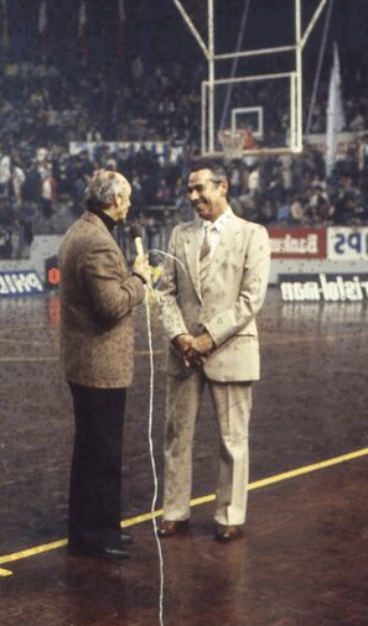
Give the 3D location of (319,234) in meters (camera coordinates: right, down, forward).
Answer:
(3.29, -1.92, 27.01)

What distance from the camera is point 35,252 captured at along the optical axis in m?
27.1

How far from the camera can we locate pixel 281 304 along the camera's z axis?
885 inches

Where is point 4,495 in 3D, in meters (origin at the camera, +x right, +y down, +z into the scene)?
(-1.17, 1.19, 7.20)

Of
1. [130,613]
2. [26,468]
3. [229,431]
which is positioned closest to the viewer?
[130,613]

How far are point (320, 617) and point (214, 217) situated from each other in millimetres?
2195

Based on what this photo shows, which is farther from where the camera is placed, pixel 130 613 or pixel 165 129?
pixel 165 129

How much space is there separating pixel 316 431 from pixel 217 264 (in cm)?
354

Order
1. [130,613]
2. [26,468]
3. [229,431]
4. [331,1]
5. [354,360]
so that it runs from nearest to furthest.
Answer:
1. [130,613]
2. [229,431]
3. [26,468]
4. [354,360]
5. [331,1]

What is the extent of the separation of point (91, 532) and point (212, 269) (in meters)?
1.55

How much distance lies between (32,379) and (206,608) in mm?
7459

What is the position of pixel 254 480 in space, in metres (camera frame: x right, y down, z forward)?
(0.48, 1.14, 7.55)

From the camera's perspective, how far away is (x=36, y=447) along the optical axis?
864 centimetres

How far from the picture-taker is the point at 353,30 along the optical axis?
34.3 metres

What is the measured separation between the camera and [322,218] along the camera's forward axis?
2828cm

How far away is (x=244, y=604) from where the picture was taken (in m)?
5.13

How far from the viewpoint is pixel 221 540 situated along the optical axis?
6.09 m

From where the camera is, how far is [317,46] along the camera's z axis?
34.5 meters

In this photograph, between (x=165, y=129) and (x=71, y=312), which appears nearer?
(x=71, y=312)

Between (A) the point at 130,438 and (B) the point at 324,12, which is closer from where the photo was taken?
(A) the point at 130,438

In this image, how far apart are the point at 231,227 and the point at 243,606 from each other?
204cm

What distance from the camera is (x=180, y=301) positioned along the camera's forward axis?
6.15 m

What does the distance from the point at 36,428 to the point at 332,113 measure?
23716mm
